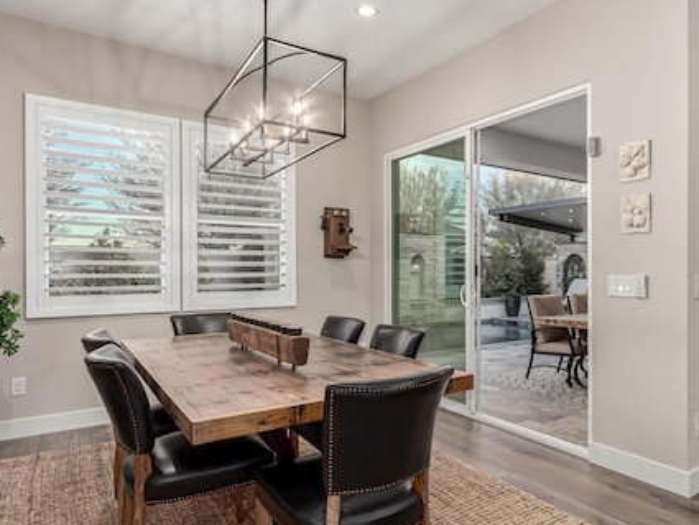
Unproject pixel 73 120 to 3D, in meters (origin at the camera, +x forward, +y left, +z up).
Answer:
(4.08, 2.05, 1.07)

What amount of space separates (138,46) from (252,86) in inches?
36.3

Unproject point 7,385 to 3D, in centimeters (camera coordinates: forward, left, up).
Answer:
(384, 238, -87)

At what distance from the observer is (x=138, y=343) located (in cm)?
313

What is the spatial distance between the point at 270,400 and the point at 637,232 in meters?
2.19

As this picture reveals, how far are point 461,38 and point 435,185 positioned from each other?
123 cm

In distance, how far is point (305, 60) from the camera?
4445 millimetres

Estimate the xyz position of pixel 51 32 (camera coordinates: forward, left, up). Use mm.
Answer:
(4045, 2181, 1712)

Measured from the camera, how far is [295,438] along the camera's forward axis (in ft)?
8.61

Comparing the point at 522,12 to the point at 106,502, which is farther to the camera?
the point at 522,12

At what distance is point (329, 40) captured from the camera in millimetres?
4013

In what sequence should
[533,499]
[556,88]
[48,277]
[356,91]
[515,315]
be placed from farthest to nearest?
[515,315] → [356,91] → [48,277] → [556,88] → [533,499]

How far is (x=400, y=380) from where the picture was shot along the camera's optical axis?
1441 millimetres

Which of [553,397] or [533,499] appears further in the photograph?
[553,397]

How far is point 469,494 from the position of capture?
8.41ft

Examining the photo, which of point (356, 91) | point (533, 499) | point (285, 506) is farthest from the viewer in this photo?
point (356, 91)

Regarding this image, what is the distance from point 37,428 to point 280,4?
3.47 m

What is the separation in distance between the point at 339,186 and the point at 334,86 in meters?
0.98

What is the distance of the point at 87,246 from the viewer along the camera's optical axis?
4080 millimetres

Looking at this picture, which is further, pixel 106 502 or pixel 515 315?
pixel 515 315

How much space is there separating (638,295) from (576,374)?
103 inches

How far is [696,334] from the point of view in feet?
8.04

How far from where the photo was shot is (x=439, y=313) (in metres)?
4.42
